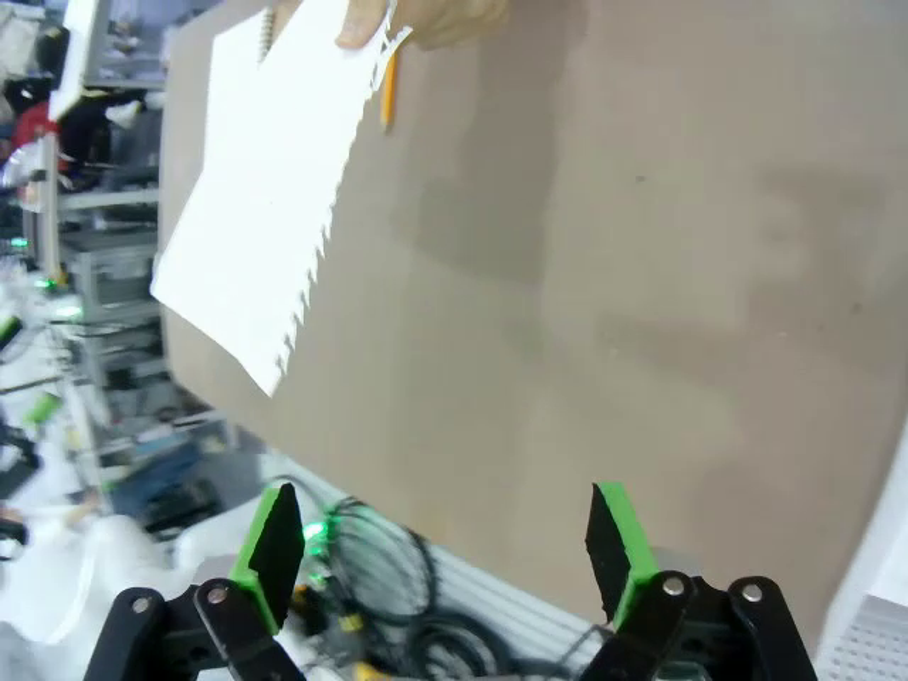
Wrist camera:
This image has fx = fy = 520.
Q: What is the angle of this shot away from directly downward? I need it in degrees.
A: About 39 deg.
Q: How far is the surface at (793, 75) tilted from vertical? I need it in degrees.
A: About 90 deg.
